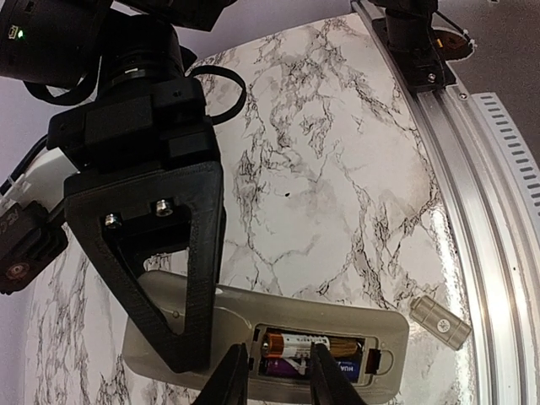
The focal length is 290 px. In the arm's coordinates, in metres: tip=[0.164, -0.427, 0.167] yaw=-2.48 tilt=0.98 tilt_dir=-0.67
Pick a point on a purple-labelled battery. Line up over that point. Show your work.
Purple-labelled battery: at (278, 367)
Spot straight below the gripper: (290, 356)
Error right in the picture ≈ -0.005 m
Error up in the picture ≈ -0.005 m
Picture right, in the arm's axes = (cos(yaw), sin(yaw)) = (cos(-2.48), sin(-2.48)) = (-0.789, -0.614)
Picture up, in the arm's axes = (-sin(yaw), cos(yaw)) = (0.614, -0.789)
Move = error right × picture right + error up × picture up = -0.005 × (-0.789, -0.614) + (-0.005) × (0.614, -0.789) = (0.001, 0.007) m
Target = tip + move = (0.164, -0.427) + (0.001, 0.007) = (0.165, -0.420) m
Distance to move = √(0.001² + 0.007²) = 0.007 m
Already lined up (within 0.02 m)? 0.007 < 0.02, so yes
